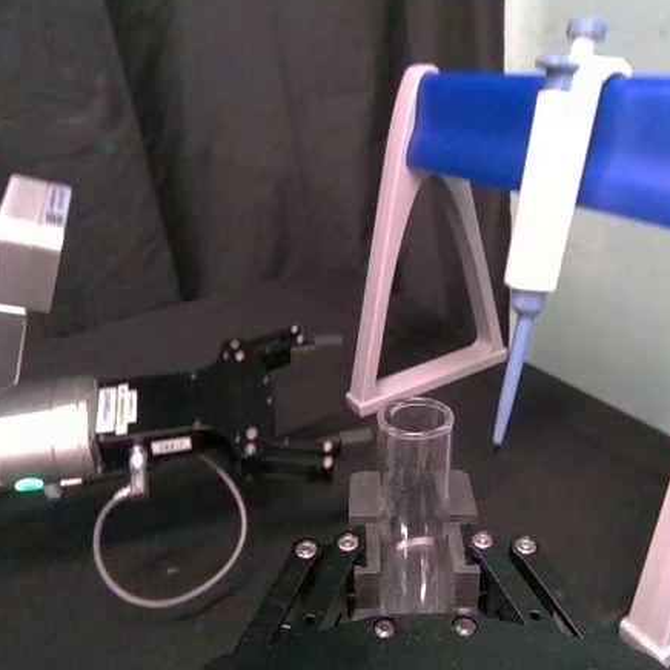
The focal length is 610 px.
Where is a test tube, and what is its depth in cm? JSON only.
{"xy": [414, 424], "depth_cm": 14.8}
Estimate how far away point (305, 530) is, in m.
0.402
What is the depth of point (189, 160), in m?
0.728
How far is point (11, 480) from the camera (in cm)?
31.0
